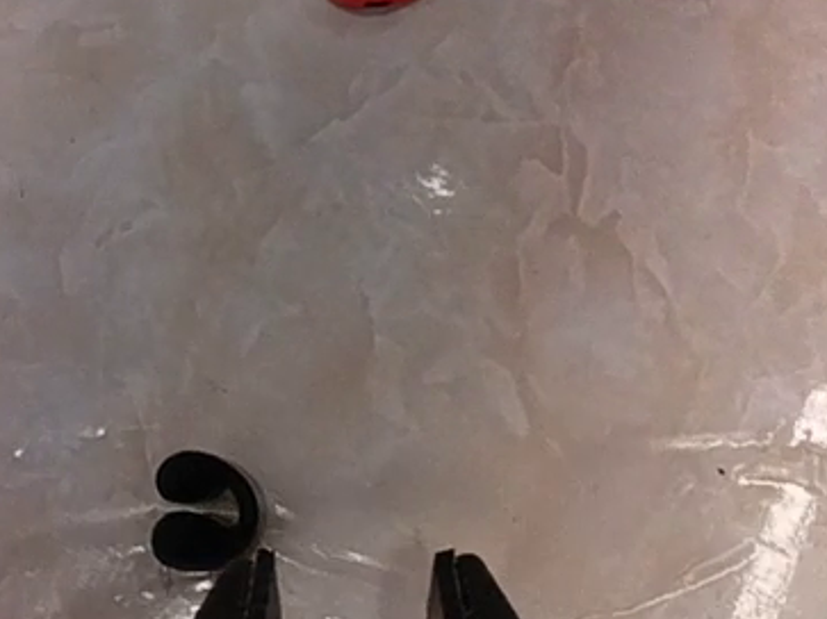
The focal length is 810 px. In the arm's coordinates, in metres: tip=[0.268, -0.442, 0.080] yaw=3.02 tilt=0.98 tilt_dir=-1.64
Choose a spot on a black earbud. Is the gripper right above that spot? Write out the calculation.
Black earbud: at (210, 540)
Spot straight below the gripper: (375, 597)
Error right in the picture ≈ -0.035 m
Error up in the picture ≈ 0.012 m
Picture right, in the arm's axes = (cos(yaw), sin(yaw)) = (cos(3.02), sin(3.02)) = (-0.993, 0.121)
Picture up, in the arm's axes = (-sin(yaw), cos(yaw)) = (-0.121, -0.993)
Move = error right × picture right + error up × picture up = -0.035 × (-0.993, 0.121) + 0.012 × (-0.121, -0.993) = (0.033, -0.016) m
Target = tip + move = (0.268, -0.442) + (0.033, -0.016) = (0.301, -0.458) m
Length of the move = √(0.033² + (-0.016)²) = 0.037 m
Lined up (within 0.02 m)? 0.037 ≥ 0.02, so no
